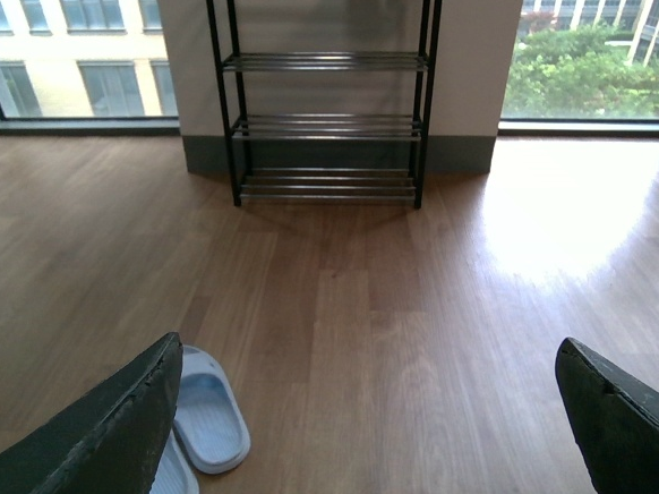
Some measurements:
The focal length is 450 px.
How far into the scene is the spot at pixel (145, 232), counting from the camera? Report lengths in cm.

111.6 centimeters.

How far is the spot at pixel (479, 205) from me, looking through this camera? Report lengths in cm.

123.5 centimeters.

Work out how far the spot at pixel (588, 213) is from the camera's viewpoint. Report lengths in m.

1.200 meters.

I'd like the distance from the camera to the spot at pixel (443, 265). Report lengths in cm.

99.5 centimeters.

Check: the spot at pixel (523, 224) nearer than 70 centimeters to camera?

No.

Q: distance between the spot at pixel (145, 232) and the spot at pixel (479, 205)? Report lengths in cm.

87.9 centimeters.

